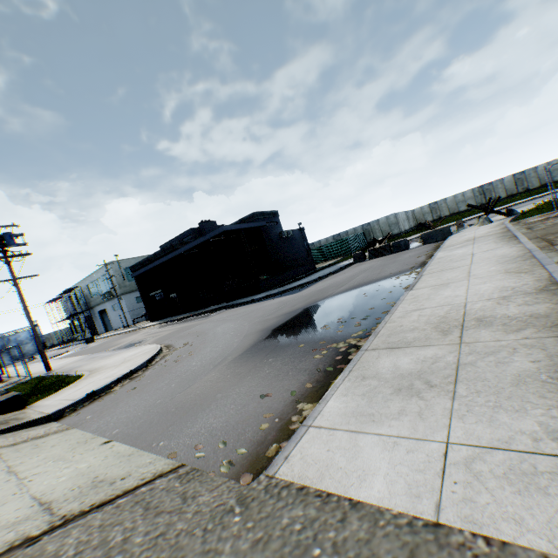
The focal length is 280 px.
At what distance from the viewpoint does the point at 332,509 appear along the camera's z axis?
197 centimetres

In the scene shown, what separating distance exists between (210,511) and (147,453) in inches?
82.4

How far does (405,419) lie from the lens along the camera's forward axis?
105 inches

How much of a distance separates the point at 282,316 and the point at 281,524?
9134 mm

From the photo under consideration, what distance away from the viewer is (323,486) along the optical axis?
2230 mm

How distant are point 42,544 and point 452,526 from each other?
10.3 ft

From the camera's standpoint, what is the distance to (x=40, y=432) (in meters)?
6.21

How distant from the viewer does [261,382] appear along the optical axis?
5254 mm

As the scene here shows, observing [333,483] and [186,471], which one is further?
[186,471]

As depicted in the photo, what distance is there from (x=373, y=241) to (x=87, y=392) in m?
39.0

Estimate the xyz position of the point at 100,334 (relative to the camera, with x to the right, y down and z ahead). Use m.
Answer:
(-31.73, 9.85, 49.66)

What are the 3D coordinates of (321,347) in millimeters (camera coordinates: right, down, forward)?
(916, 1483, 6047)

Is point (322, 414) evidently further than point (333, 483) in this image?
Yes

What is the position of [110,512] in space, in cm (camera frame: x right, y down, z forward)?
(-159, 220, 264)

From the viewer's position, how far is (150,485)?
3.07 metres

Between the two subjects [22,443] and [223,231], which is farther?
[223,231]

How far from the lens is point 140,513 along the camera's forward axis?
254 cm

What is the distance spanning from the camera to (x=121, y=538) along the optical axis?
88.1 inches

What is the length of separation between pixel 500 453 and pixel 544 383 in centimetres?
104

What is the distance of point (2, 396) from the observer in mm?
9680

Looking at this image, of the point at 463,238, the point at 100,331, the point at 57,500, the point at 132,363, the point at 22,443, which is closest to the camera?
the point at 57,500

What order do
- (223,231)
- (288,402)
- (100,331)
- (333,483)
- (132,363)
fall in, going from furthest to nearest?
1. (100,331)
2. (223,231)
3. (132,363)
4. (288,402)
5. (333,483)

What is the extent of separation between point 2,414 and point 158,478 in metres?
9.01
